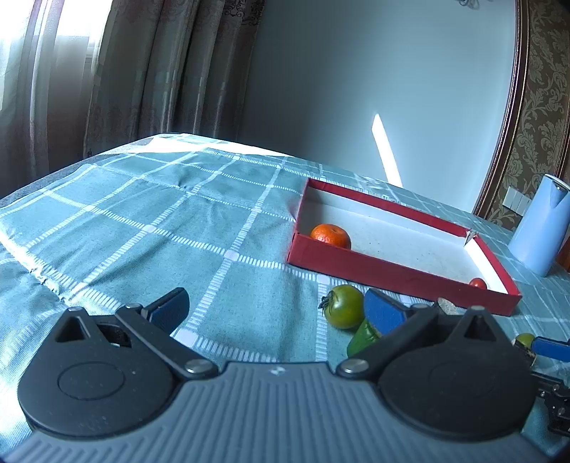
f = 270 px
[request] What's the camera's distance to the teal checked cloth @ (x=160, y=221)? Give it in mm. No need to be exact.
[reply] 267
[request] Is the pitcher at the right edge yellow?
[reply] No, the pitcher at the right edge is light blue.
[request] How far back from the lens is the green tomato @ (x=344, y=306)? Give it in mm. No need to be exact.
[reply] 183
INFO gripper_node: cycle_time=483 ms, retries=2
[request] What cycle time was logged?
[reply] 483 ms
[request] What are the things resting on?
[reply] They are on a table covered with a blue-green checked cloth.
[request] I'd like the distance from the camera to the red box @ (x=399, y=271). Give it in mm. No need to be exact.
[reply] 232
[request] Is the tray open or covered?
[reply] Open, with no cover
